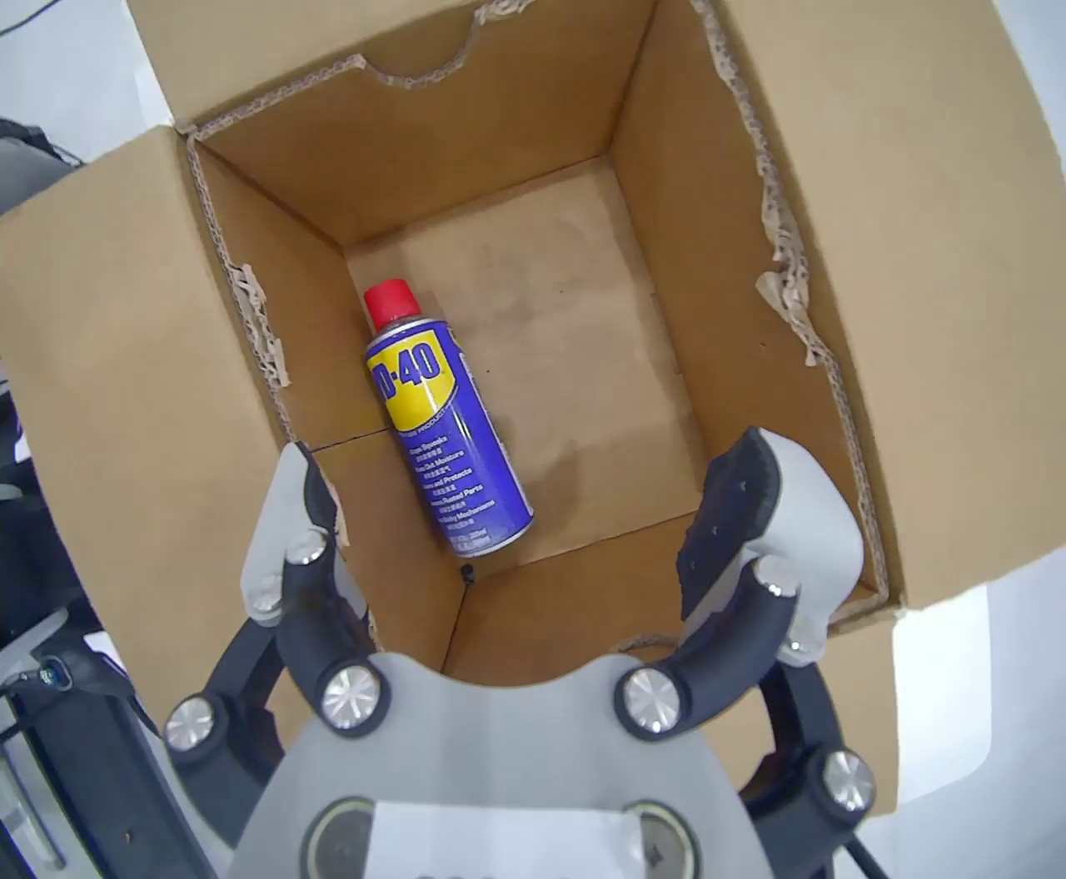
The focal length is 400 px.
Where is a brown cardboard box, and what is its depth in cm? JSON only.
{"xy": [571, 191], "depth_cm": 30.0}
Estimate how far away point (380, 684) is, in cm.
6.0
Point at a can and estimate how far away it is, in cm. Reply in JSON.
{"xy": [416, 361], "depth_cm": 25.2}
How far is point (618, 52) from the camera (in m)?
0.193
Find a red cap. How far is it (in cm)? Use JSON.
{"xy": [390, 300], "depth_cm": 26.4}
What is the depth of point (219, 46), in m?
0.149
